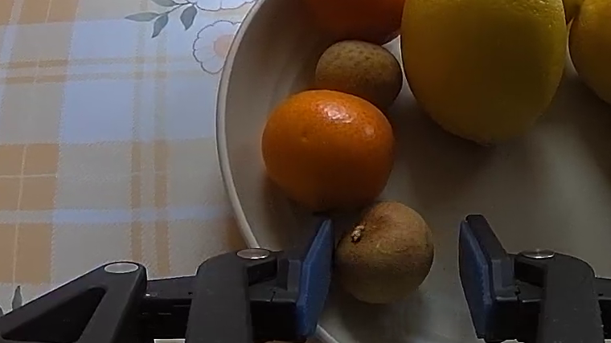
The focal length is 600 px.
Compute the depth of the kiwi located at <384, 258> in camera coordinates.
15.2 cm

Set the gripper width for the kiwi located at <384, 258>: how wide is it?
2.8 cm

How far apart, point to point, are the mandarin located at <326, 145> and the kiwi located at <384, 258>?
3.4 cm

